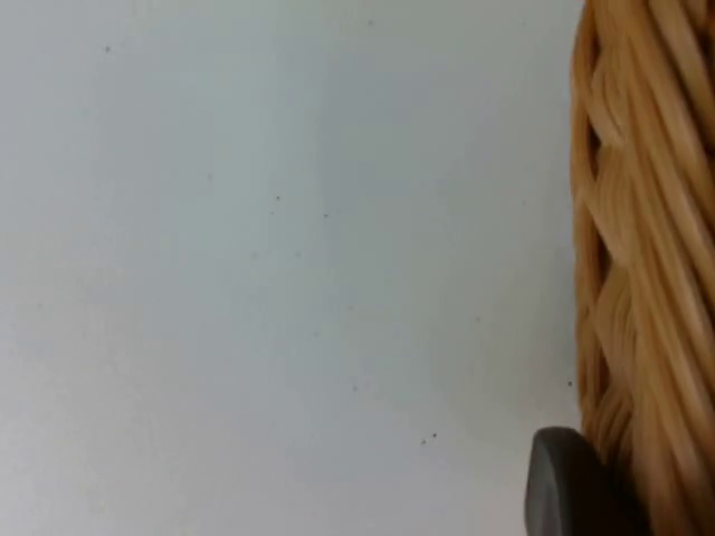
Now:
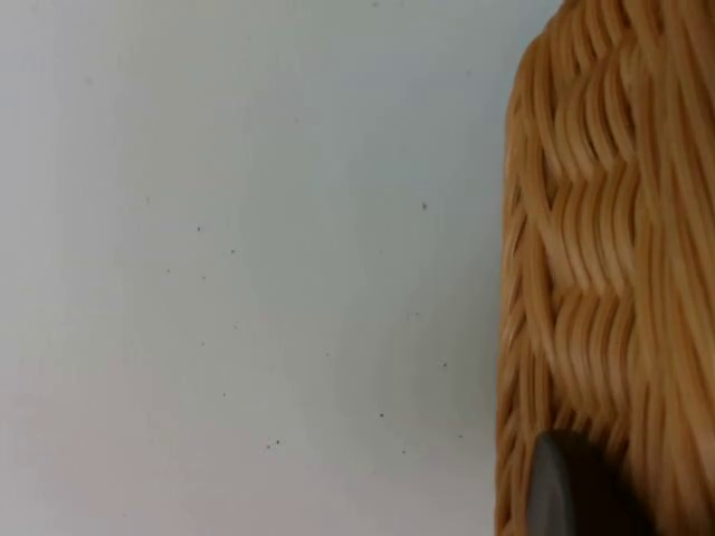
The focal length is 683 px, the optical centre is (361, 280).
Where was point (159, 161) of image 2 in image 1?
[221, 114]
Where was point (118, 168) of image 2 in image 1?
[175, 134]
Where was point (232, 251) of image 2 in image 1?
[334, 206]
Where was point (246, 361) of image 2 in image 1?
[378, 342]
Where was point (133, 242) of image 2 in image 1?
[210, 222]
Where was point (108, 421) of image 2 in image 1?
[224, 442]
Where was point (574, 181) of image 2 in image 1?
moved
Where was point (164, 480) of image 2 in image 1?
[305, 505]
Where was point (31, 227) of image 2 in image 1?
[92, 229]
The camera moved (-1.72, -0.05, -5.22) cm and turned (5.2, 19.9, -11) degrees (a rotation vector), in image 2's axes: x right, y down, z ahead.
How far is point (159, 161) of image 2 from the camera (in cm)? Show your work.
Same point in image 1: (221, 114)
Lens distortion: small
Corrected for the turn = (221, 114) rotated by (-5.2, -19.9, 11) degrees = (-14, 110)
Shift in x = -14 − 159 = -173 px
Pixels from centre = -14 − 361 = -375 px
Depth = (focal length × move right − pixels from centre × move ahead) ÷ shift = (683 × (-1.72) − (-375) × (-5.22)) ÷ (-173) = (-1174.76 − 1957.5) ÷ (-173) = -3132.26 ÷ (-173) = 18.1 cm
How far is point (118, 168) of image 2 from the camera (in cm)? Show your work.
Same point in image 1: (175, 134)
Lens distortion: small
Corrected for the turn = (175, 134) rotated by (-5.2, -19.9, 11) degrees = (-78, 117)
Shift in x = -78 − 118 = -196 px
Pixels from centre = -78 − 361 = -439 px
Depth = (focal length × move right − pixels from centre × move ahead) ÷ shift = (683 × (-1.72) − (-439) × (-5.22)) ÷ (-196) = (-1174.76 − 2291.58) ÷ (-196) = -3466.34 ÷ (-196) = 17.7 cm
